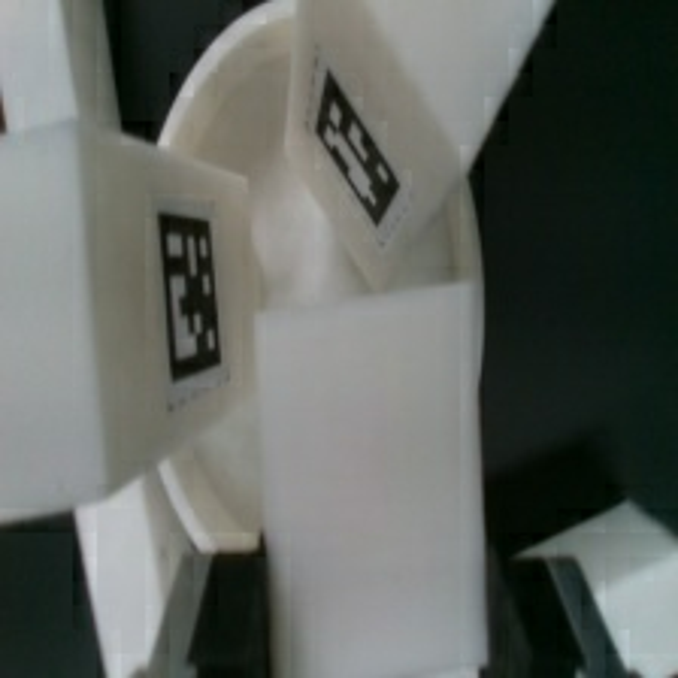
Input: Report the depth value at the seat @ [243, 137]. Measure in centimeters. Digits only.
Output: 15.7
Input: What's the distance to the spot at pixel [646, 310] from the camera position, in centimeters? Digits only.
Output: 16.7
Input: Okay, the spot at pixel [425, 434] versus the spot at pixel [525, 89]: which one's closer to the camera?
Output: spot at pixel [425, 434]
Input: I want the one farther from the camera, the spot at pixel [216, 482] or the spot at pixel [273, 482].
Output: spot at pixel [216, 482]
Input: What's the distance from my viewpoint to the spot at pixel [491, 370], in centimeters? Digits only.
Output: 16.8
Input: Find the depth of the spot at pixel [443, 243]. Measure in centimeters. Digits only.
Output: 15.3
